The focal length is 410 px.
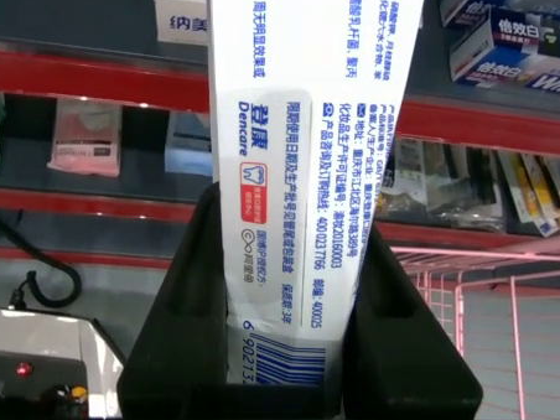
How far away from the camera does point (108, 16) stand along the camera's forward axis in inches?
12.26

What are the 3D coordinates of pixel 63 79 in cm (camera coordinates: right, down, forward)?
(-17.2, -10.4, 30.6)

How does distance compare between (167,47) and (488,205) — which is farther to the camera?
(488,205)

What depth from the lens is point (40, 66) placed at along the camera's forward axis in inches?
11.62

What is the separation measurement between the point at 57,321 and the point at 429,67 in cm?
100.2

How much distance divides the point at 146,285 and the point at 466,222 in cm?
82.7

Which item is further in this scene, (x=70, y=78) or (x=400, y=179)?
(x=400, y=179)

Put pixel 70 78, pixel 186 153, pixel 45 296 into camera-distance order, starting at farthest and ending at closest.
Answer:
pixel 45 296
pixel 186 153
pixel 70 78

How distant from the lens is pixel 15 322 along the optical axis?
0.939 m

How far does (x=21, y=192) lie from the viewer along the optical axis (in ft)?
2.156

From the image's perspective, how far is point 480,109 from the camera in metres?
0.378

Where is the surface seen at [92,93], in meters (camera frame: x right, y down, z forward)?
(-0.153, -0.095, 0.316)

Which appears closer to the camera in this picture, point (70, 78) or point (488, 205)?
point (70, 78)

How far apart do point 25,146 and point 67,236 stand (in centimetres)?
42.0

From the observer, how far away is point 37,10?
0.298 meters

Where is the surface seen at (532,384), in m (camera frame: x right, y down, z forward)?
(0.788, 0.550, 1.340)

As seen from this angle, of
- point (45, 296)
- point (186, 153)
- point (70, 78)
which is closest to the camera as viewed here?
point (70, 78)

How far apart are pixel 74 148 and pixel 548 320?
4.879ft

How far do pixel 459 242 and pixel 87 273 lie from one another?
946mm

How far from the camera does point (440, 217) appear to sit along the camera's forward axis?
0.783 meters

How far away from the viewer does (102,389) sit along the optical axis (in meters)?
0.842

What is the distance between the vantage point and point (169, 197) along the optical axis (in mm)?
708

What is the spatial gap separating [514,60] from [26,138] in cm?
72.7
